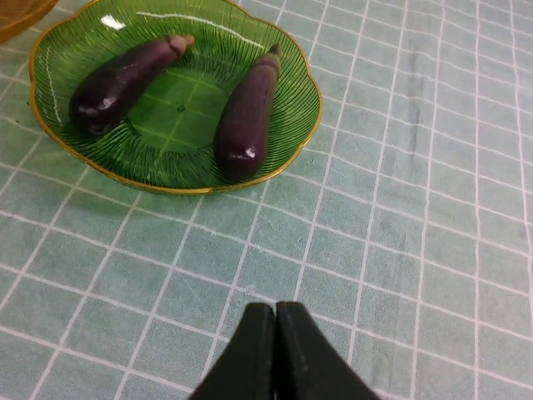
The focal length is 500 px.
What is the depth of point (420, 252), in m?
0.426
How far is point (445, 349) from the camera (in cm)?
37.9
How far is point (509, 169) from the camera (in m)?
0.506
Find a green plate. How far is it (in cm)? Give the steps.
Pixel: (152, 154)
Edges: (30, 96), (321, 96)
Size in the image = 321 - 30 = 291 px
Actual size ≈ 24.5 cm
Distance from the camera = focal length * actual size / size in the image = 500 * 24.5 / 291 = 42.1 cm
